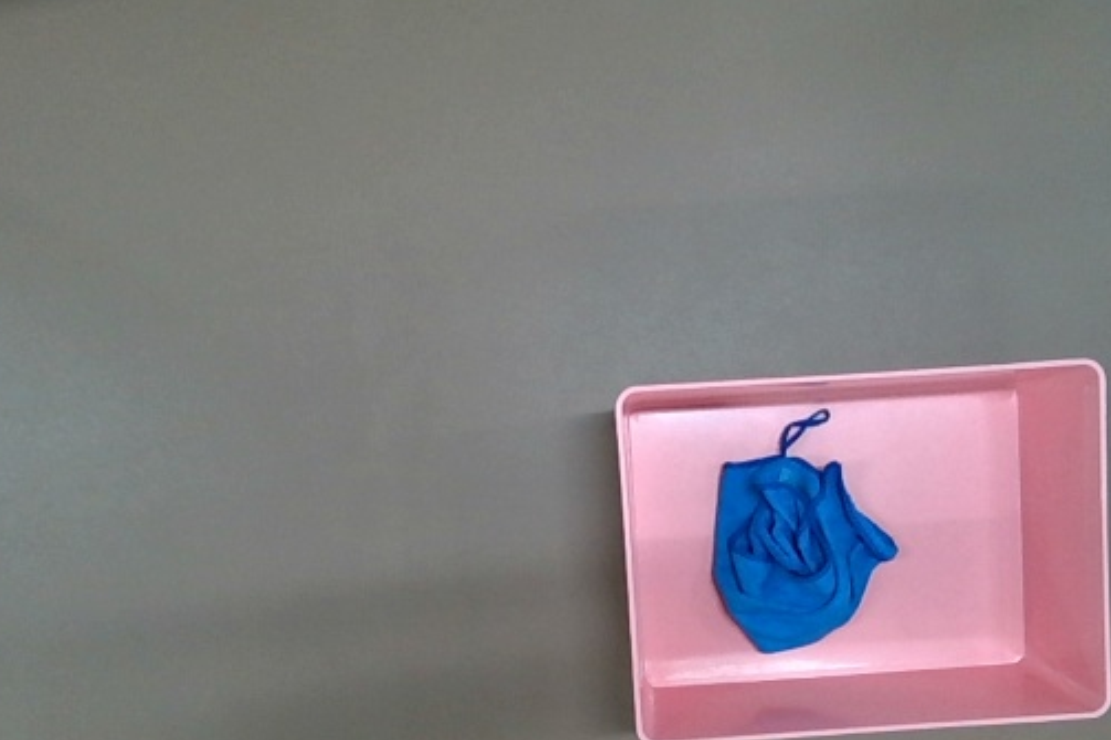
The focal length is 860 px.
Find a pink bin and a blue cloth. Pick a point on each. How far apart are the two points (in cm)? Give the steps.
Pink bin: pixel (972, 460), depth ≈ 65.5 cm
Blue cloth: pixel (802, 553), depth ≈ 62.4 cm
Offset across the image ≈ 15.5 cm
Depth offset = 65.5 − 62.4 = 3.1 cm
Total distance = √(offset across the image² + depth offset²) = √(15.5² + 3.1²) = 15.8 cm
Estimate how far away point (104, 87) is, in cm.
63.5
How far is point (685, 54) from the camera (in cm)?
63.3
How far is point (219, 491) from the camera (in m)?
0.659
